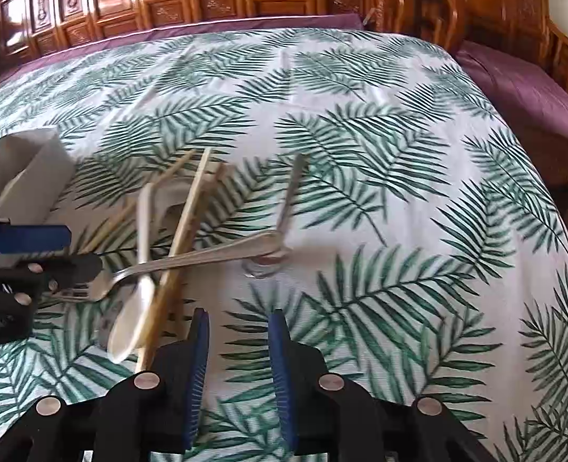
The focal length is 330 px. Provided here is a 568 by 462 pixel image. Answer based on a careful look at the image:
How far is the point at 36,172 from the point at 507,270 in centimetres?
40.8

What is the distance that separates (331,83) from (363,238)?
25.4cm

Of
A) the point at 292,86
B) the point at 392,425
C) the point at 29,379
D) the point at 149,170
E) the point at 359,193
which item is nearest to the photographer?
the point at 392,425

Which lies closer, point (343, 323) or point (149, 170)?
point (343, 323)

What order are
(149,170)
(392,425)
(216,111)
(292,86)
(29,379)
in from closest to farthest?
1. (392,425)
2. (29,379)
3. (149,170)
4. (216,111)
5. (292,86)

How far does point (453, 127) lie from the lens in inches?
13.09

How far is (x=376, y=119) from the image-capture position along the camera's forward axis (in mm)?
333

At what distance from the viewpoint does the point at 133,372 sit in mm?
166

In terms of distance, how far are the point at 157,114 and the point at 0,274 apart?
0.304 metres

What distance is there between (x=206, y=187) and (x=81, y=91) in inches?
14.99

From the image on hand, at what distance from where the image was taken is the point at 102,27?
1.073 metres

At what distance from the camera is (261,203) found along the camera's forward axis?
25.4 cm

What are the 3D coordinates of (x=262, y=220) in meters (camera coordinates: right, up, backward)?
(-0.016, 0.008, -0.243)

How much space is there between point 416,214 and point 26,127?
0.553 metres

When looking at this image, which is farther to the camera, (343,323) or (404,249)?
(404,249)

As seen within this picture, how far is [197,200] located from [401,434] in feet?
0.704

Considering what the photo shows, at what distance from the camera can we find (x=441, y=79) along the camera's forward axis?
42.2cm

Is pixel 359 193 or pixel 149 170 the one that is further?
pixel 149 170

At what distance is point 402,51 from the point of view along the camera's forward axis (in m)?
0.490

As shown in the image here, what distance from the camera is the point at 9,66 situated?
115.4cm

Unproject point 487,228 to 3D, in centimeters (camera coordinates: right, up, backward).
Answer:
(17.4, 0.3, -23.6)

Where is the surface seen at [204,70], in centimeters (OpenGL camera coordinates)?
(-11.3, 24.2, -43.5)

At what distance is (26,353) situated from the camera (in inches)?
6.52
